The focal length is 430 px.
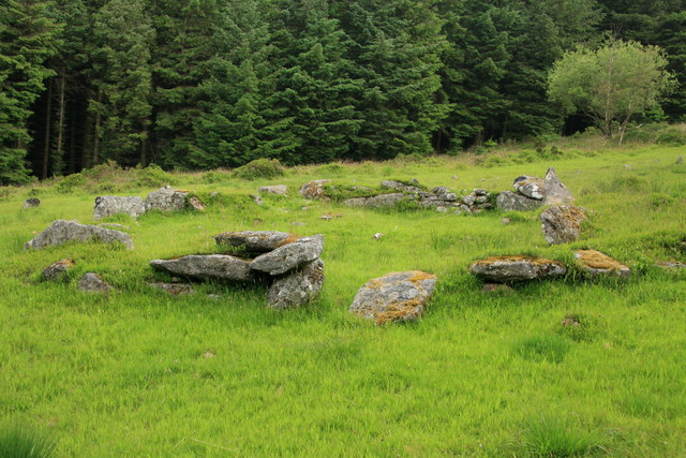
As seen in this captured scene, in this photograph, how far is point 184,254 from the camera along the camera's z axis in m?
9.58

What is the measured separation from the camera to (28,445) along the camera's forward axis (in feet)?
11.5

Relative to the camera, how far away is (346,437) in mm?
4531

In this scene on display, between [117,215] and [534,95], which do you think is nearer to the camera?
[117,215]

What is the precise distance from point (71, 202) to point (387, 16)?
41.5 m

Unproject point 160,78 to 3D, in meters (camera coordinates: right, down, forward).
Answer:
(-20.71, -17.00, 49.19)

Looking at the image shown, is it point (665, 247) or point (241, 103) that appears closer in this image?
point (665, 247)

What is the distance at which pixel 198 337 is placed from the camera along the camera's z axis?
727cm

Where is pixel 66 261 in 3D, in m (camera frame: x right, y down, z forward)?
(-6.52, 0.76, 10.26)

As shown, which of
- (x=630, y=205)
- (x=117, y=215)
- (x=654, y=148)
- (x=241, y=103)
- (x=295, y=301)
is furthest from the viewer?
(x=241, y=103)

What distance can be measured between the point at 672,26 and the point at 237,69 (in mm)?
59997

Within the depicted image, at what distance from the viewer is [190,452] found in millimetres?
4391

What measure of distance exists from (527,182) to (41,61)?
45.2m

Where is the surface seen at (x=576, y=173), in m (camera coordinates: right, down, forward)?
(13.11, -3.14, 24.42)

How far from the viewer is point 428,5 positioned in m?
53.8

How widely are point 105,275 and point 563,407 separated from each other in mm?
8968

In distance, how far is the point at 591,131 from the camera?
49406 millimetres

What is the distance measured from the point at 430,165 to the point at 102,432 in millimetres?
30838

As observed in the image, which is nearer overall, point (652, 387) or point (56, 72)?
point (652, 387)

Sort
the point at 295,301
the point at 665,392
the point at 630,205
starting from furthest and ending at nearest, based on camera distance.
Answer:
the point at 630,205
the point at 295,301
the point at 665,392

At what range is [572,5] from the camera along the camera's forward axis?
192ft

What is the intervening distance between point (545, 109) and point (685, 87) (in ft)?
64.8

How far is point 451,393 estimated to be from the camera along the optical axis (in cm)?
532
